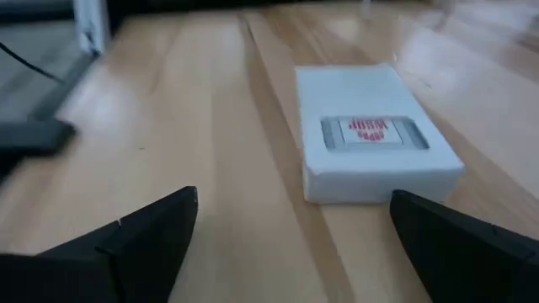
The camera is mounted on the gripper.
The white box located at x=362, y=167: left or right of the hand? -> right
